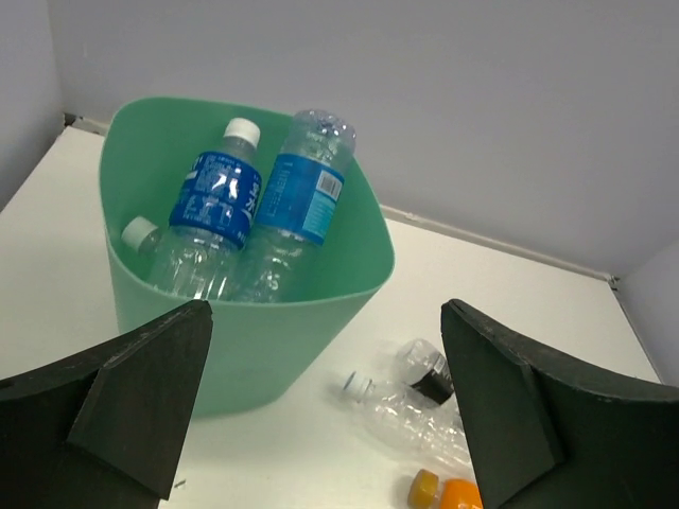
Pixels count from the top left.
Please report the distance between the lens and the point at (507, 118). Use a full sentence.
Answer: In camera coordinates, the point at (507, 118) has a depth of 66 cm.
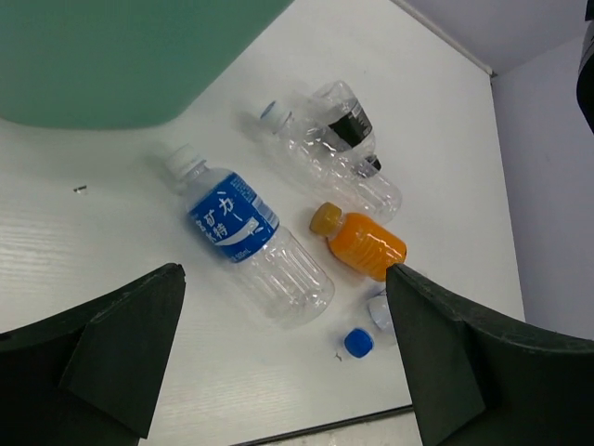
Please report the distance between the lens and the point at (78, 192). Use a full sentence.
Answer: In camera coordinates, the point at (78, 192) has a depth of 31 cm.
